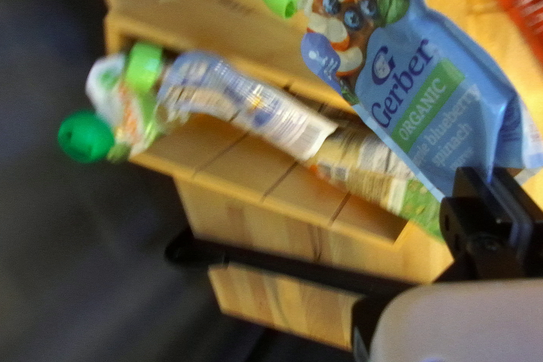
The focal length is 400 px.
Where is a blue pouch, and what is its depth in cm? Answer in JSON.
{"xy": [425, 98], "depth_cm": 15.5}
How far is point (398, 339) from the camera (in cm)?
7.2
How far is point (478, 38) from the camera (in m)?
0.289
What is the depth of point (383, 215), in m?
0.368
